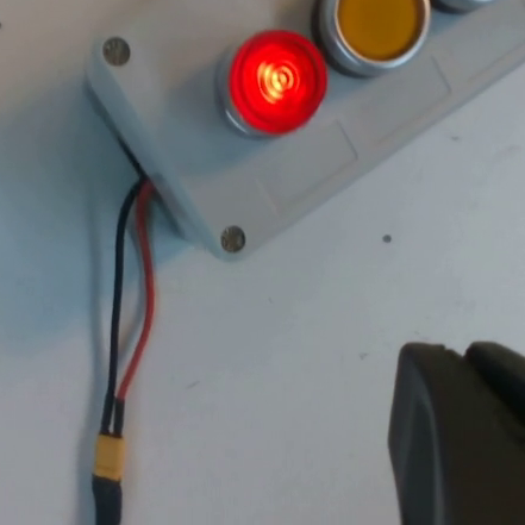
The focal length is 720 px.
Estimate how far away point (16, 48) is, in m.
0.253
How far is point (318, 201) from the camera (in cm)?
20.4
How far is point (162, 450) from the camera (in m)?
0.269
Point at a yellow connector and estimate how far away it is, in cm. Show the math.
Pixel: (111, 448)
Edge pixels: (108, 479), (112, 436)
Apparent span = √((112 − 108)² + (479 − 436)²) = 43 px
Actual span ≈ 1.5 cm
Distance = focal length × actual span / apparent span = 720 × 1.5 / 43 = 25.1 cm
